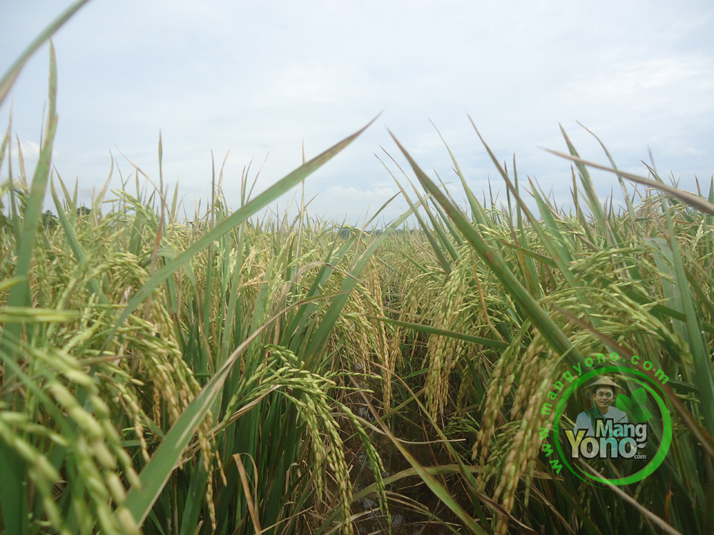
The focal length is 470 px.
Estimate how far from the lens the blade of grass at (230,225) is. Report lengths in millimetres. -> Roughly 364 millimetres from the viewpoint.
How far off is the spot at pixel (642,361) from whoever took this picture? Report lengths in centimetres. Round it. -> About 42 centimetres from the camera.
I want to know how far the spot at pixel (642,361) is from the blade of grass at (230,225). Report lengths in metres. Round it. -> Straight line: 0.38 metres.
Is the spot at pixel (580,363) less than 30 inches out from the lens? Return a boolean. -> True
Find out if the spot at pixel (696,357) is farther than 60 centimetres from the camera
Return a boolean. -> False
